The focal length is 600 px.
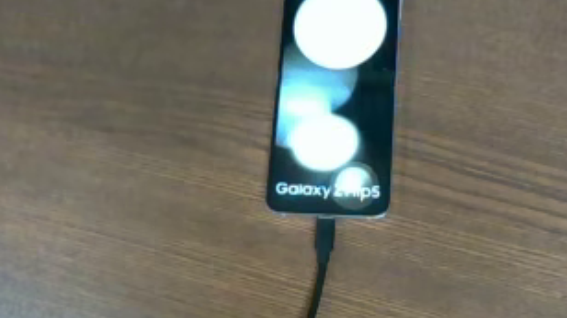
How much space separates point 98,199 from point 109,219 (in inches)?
0.59

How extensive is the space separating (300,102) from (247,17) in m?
0.073

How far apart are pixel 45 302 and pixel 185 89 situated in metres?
0.153

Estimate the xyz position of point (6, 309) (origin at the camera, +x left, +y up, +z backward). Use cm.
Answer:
(16.3, -9.0, -35.6)

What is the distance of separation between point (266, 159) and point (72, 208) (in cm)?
12.2

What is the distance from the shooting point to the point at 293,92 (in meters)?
0.364

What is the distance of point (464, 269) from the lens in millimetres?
319

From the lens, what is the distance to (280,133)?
1.173 ft

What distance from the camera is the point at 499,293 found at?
1.021 feet

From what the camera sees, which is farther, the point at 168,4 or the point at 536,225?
the point at 168,4

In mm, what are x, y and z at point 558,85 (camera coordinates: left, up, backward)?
(-161, 43, -344)

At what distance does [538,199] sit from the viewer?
1.064ft

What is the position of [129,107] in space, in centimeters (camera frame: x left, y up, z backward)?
(9.5, 3.1, -38.7)

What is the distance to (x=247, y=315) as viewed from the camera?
33.1 centimetres

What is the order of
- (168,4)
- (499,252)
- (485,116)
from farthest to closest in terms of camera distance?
(168,4) > (485,116) > (499,252)

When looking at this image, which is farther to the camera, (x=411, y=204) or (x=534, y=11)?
(x=534, y=11)

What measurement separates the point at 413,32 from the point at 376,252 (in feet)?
0.456

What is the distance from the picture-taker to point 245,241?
0.345 metres

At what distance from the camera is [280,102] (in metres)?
0.364

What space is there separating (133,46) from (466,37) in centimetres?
21.0

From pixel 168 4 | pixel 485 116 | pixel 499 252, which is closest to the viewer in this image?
pixel 499 252

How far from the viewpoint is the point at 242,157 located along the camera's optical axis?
36.3cm

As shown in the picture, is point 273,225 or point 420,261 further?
point 273,225
